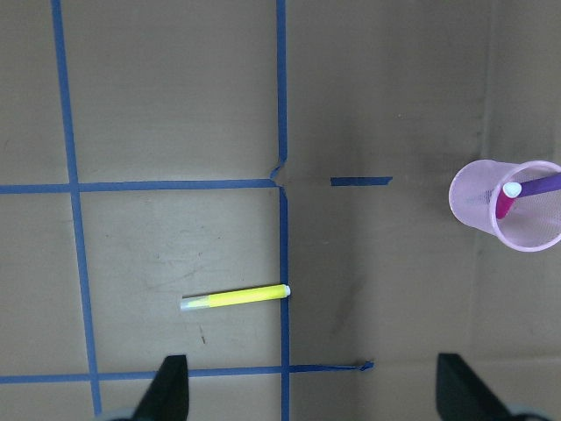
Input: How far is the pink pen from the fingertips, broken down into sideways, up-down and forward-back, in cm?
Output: I can touch the pink pen with my fingertips by moving 19.6 centimetres to the right, 5.5 centimetres up and 21.5 centimetres forward.
